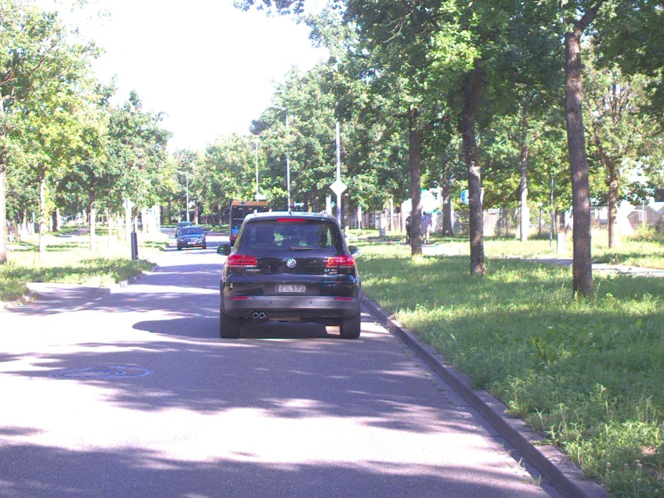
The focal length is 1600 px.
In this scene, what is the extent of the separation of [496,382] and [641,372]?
125 cm

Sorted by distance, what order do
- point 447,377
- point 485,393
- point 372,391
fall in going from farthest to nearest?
1. point 447,377
2. point 372,391
3. point 485,393

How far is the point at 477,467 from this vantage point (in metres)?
10.2

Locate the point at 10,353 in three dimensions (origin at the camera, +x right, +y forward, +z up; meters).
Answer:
(-3.98, 19.88, -1.29)

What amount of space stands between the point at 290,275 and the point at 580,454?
34.7ft

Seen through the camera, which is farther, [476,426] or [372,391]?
[372,391]

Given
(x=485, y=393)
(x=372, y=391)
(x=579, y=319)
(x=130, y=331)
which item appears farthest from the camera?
(x=130, y=331)

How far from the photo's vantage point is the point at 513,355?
15.5 m

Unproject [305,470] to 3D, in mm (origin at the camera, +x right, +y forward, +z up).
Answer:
(-165, 10116, -1387)

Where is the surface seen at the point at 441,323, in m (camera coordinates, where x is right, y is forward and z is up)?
(1.40, 20.51, -0.95)

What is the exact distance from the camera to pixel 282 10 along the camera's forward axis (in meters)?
33.4

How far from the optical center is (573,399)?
11491 mm

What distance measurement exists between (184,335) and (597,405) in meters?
10.9

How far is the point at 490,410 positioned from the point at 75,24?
35246mm

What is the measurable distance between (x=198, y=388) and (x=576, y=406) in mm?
4447

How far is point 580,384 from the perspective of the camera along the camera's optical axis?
498 inches

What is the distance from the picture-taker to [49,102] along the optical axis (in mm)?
48062

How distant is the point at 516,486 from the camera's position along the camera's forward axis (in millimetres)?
9440

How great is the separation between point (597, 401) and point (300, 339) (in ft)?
32.3

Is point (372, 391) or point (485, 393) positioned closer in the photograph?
point (485, 393)

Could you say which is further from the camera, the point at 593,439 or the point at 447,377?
the point at 447,377

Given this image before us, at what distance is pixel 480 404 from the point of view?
13.6 meters

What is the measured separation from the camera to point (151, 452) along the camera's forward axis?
10706 mm
